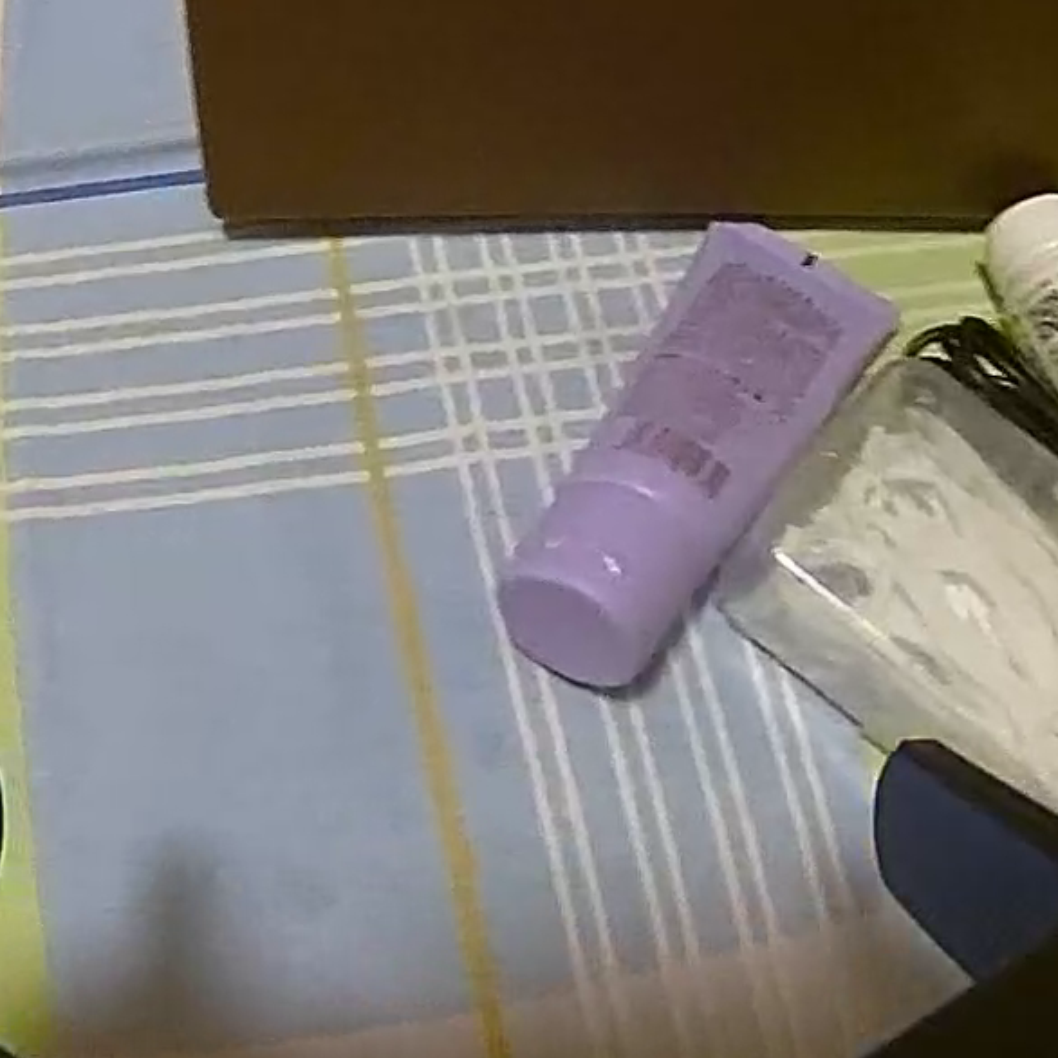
**teleop here, will the purple tube fit between the pads at 10 mm open?**
nope

**Need depth of the purple tube from the camera. Give it in mm. Reply in plain English.**
Close to 252 mm.

